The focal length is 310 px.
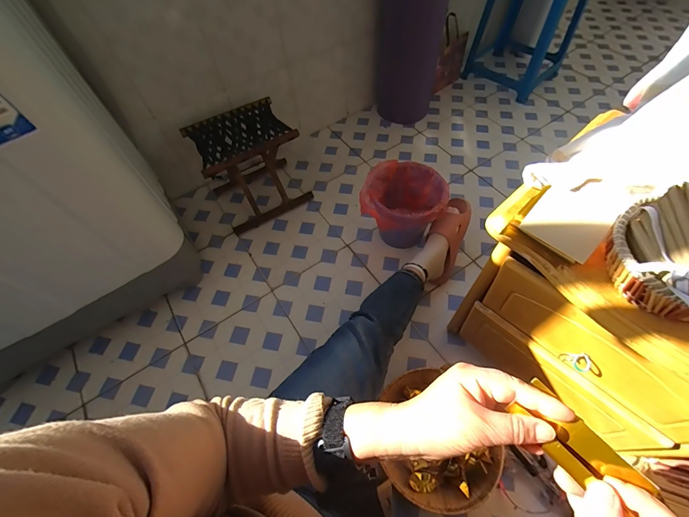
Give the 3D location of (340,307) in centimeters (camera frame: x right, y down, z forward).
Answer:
(-1.1, 15.6, 99.3)

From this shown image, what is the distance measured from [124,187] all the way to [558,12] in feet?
5.571

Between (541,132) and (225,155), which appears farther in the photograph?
(541,132)

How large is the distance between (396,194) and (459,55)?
99.9 cm

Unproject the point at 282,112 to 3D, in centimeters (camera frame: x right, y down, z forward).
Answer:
(-26.7, -62.8, 133.9)

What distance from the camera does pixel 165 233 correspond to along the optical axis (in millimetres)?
872

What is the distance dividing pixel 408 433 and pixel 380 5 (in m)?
1.476

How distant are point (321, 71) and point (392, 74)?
0.329 meters

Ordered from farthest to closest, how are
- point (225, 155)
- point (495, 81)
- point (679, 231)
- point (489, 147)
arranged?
point (495, 81), point (489, 147), point (225, 155), point (679, 231)

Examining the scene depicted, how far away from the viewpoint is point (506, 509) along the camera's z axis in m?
0.705

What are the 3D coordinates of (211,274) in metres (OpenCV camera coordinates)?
(-0.471, 0.056, 1.098)

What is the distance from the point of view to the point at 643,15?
71.87 inches

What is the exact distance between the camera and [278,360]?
0.939m

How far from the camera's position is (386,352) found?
2.224 ft

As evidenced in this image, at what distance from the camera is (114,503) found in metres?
0.165

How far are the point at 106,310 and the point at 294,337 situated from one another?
1.814ft

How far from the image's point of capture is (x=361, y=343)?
0.624m

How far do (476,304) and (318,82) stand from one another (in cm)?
116.9

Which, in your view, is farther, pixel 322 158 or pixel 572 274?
pixel 322 158

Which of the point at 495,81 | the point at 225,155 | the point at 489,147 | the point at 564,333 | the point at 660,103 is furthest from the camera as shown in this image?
the point at 495,81

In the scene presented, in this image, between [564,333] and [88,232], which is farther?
[88,232]

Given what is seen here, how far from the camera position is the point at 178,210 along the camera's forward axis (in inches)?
50.15

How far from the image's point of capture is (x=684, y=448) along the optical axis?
51.7 centimetres
